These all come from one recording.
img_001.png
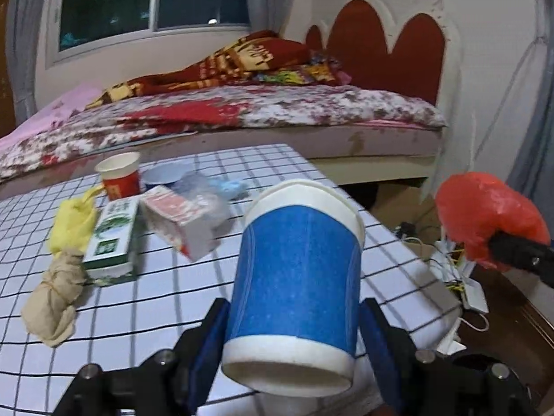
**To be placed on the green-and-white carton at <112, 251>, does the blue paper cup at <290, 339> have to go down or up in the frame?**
Up.

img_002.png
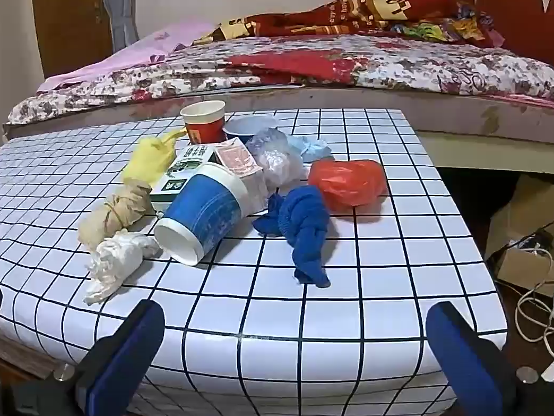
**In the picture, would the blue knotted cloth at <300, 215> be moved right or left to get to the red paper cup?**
Left.

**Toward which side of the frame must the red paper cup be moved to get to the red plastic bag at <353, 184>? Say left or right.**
Right.

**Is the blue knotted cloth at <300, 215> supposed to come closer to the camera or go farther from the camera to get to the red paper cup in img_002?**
Farther.

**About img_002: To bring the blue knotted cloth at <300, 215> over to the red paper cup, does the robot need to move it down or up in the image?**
Up.

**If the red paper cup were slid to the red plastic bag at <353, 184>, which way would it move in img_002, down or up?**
Down.

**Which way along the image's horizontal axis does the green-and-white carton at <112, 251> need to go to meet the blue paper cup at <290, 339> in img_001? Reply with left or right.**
Right.

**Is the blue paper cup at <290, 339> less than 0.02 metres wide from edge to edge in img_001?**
No.

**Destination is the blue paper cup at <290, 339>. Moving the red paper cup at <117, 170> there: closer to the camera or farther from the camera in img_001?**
Closer.

